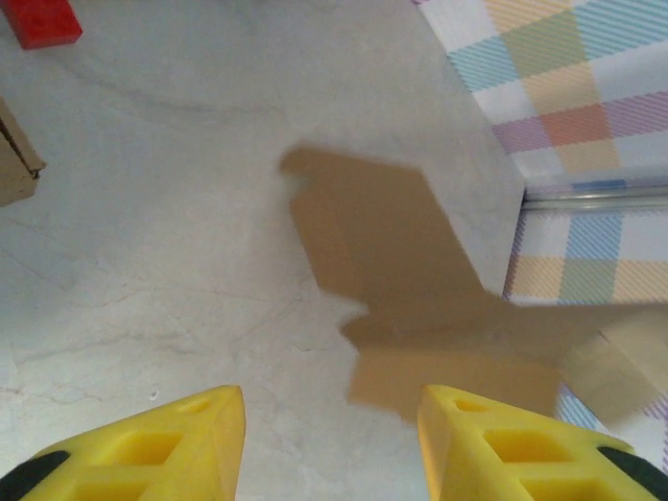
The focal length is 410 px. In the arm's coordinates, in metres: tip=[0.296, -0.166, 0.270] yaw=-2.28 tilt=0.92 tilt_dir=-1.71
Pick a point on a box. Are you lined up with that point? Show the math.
Box: pixel (22, 166)
Going straight down, the gripper lands at: (41, 307)
Error right in the image ≈ -0.018 m
Error up in the image ≈ 0.081 m
Image right, in the arm's axes = (cos(yaw), sin(yaw)) = (cos(-2.28), sin(-2.28)) = (-0.651, -0.759)
Image up, in the arm's axes = (-sin(yaw), cos(yaw)) = (0.759, -0.651)
Move = error right * image right + error up * image up = -0.018 * (-0.651, -0.759) + 0.081 * (0.759, -0.651) = (0.073, -0.039) m
Goal = tip + move = (0.296, -0.166) + (0.073, -0.039) = (0.369, -0.205) m
Length of the move = sqrt(0.073^2 + (-0.039)^2) = 0.083 m
Lined up (within 0.02 m)? 0.083 >= 0.02, so no
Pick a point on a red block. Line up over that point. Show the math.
Red block: pixel (43, 23)
Going straight down, the gripper lands at: (41, 307)
Error right in the image ≈ -0.003 m
Error up in the image ≈ 0.170 m
Image right, in the arm's axes = (cos(yaw), sin(yaw)) = (cos(-2.28), sin(-2.28)) = (-0.651, -0.759)
Image up, in the arm's axes = (-sin(yaw), cos(yaw)) = (0.759, -0.651)
Move = error right * image right + error up * image up = -0.003 * (-0.651, -0.759) + 0.170 * (0.759, -0.651) = (0.131, -0.108) m
Goal = tip + move = (0.296, -0.166) + (0.131, -0.108) = (0.427, -0.274) m
Length of the move = sqrt(0.131^2 + (-0.108)^2) = 0.170 m
Lined up to begin with (within 0.02 m)? 0.170 >= 0.02, so no
